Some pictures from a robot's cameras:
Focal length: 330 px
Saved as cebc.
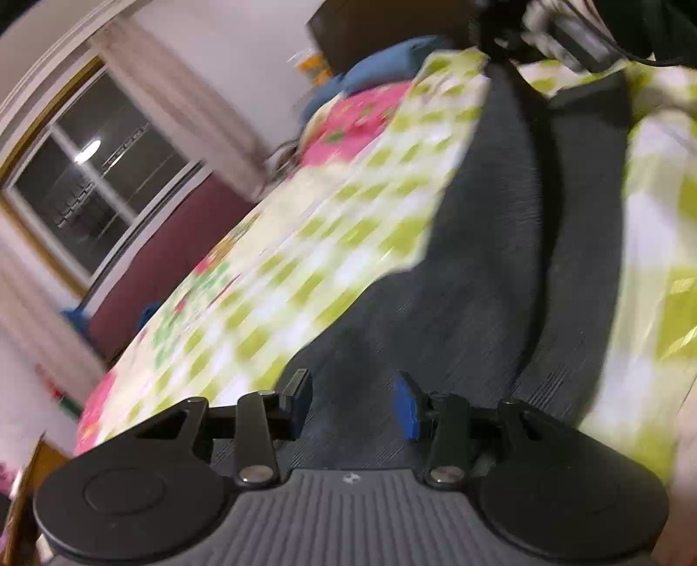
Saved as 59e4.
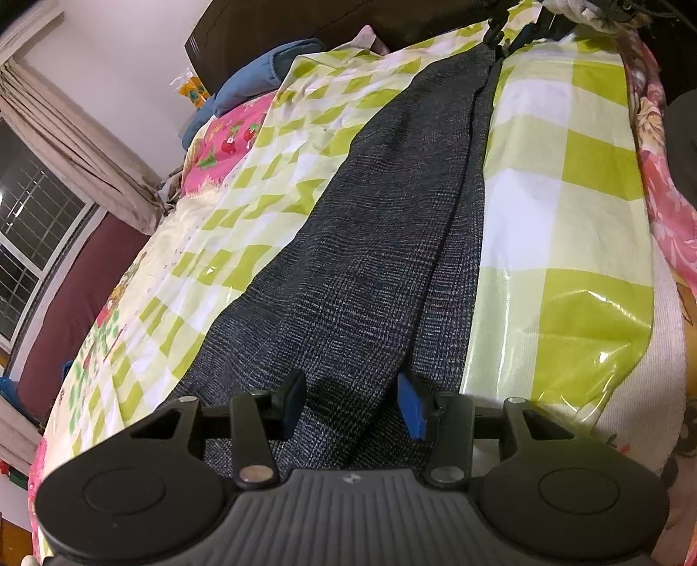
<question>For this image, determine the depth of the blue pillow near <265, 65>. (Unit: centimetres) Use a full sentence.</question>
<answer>From where the picture was taken, the blue pillow near <265, 65> is about 62.2 cm away.</answer>
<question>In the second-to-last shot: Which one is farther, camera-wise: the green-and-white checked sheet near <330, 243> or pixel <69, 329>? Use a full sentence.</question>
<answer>In terms of distance to the camera, between the green-and-white checked sheet near <330, 243> and pixel <69, 329> the larger belongs to pixel <69, 329>.</answer>
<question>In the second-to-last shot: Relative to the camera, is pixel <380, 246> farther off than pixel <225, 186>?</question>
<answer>no</answer>
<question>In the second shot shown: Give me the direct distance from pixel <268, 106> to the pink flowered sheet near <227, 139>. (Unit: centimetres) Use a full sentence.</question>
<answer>The 3D distance between pixel <268, 106> and the pink flowered sheet near <227, 139> comes to 16.0 cm.</answer>
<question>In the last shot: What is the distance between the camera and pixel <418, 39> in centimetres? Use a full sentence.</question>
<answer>From where the picture was taken, pixel <418, 39> is about 62.2 cm away.</answer>
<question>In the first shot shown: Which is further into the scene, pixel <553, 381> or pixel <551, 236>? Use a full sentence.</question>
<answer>When pixel <553, 381> and pixel <551, 236> are compared by camera distance, the farther is pixel <551, 236>.</answer>
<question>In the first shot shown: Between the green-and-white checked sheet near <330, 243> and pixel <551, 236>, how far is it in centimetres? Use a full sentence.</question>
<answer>The distance of pixel <551, 236> from the green-and-white checked sheet near <330, 243> is about 34.3 cm.</answer>
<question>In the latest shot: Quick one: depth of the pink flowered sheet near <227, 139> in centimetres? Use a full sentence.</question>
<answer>Looking through the camera, the pink flowered sheet near <227, 139> is about 75.9 cm away.</answer>
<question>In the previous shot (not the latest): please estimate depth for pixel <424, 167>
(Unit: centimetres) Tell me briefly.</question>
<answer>The camera sees pixel <424, 167> at a depth of 49.0 cm.</answer>
